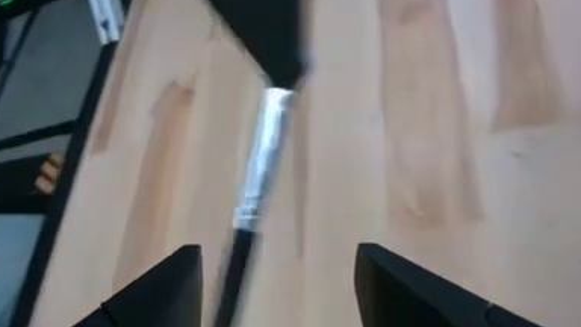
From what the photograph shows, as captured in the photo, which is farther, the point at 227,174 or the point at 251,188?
the point at 227,174

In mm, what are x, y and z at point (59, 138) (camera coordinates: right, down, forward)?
(-879, -96, 1800)

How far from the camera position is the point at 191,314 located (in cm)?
8.7

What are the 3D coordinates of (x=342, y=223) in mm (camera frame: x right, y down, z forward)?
(26, 31, 258)

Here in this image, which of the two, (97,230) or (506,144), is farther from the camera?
(97,230)

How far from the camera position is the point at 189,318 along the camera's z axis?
86 mm

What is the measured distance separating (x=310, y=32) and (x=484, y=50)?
0.375 ft

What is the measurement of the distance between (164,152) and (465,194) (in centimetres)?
19.7

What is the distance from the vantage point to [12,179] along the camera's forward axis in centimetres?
178.4

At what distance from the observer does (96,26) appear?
457 millimetres

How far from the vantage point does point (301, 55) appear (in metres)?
0.13

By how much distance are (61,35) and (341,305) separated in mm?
2390

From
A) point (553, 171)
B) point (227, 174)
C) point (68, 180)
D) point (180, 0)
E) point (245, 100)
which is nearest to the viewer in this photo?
point (553, 171)

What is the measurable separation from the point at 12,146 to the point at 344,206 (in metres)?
2.02

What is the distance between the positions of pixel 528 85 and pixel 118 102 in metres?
0.29

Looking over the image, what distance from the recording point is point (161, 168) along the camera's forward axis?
33.1cm

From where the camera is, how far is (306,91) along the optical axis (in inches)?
12.53

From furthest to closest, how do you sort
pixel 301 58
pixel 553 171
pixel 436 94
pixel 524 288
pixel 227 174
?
pixel 227 174 > pixel 436 94 > pixel 553 171 > pixel 524 288 > pixel 301 58

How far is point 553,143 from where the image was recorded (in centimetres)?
24.1

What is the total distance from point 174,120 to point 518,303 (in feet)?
0.80

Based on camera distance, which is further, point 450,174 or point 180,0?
point 180,0

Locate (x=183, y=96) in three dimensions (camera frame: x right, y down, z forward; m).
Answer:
(-0.080, -0.050, 0.363)

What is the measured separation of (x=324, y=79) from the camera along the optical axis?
0.32m
